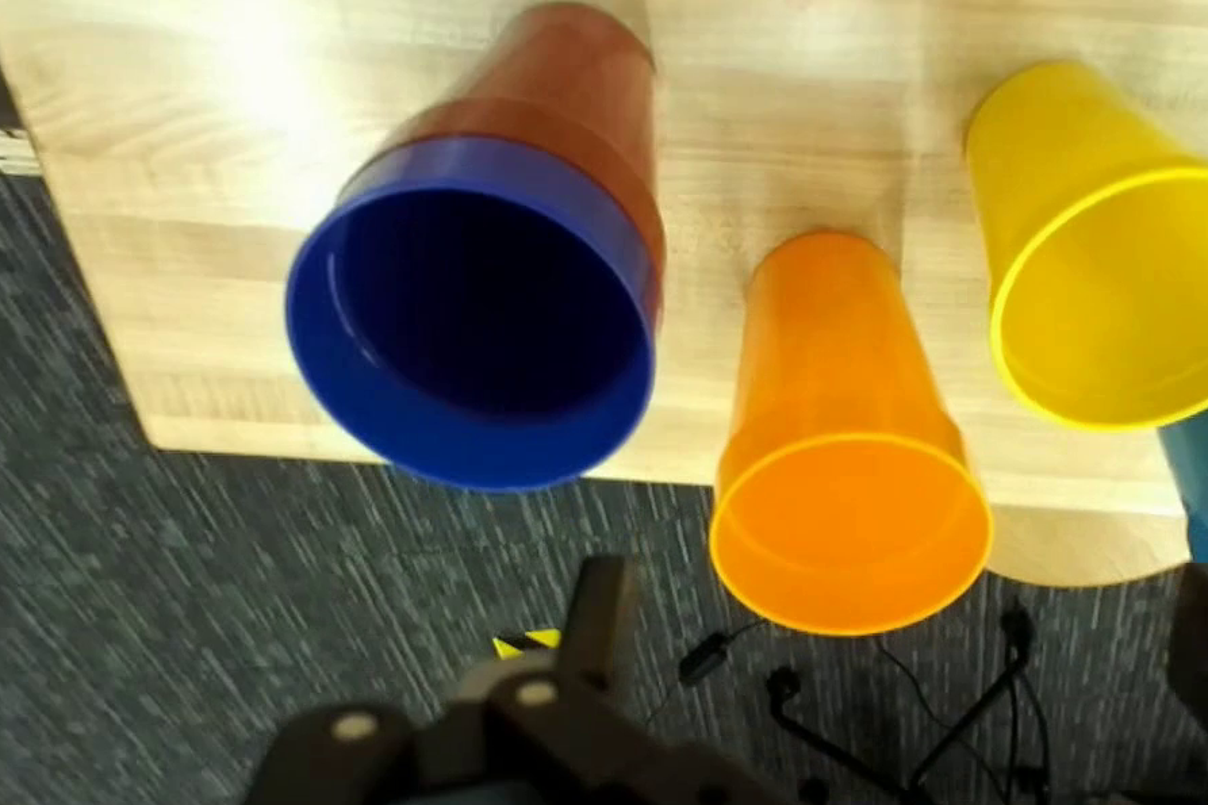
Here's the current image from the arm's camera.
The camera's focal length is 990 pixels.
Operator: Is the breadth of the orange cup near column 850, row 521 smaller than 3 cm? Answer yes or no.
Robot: no
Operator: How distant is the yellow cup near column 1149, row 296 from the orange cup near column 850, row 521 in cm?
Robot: 12.6 cm
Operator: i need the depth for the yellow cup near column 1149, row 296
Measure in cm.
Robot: 33.2 cm
